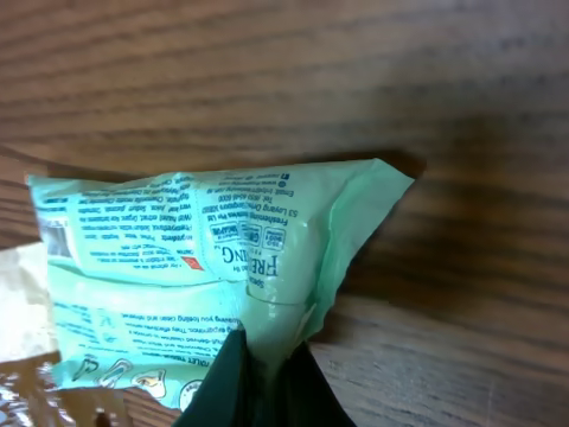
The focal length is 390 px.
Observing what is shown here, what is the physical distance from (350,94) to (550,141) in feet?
0.159

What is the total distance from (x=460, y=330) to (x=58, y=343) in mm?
143

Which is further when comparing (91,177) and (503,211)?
(91,177)

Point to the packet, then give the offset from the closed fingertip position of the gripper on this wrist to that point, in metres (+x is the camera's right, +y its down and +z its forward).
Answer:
(181, 261), offset (-0.027, -0.020, 0.018)

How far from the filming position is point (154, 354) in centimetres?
12.7

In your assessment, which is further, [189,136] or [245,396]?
[189,136]

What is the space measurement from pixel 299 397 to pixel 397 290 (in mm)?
55

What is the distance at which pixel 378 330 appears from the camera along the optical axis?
113mm

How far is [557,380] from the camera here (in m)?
0.100

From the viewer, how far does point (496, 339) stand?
103 millimetres

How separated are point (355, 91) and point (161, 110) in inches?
2.44

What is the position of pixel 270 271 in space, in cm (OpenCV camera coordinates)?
(-0.3, 1.3, 8.6)

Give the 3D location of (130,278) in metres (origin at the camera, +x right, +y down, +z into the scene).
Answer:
(-0.050, 0.021, 0.124)

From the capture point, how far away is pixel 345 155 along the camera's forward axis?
107mm

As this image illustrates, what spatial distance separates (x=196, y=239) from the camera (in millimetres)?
107

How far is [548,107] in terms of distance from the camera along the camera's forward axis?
8.9 centimetres

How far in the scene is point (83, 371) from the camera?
0.136 m
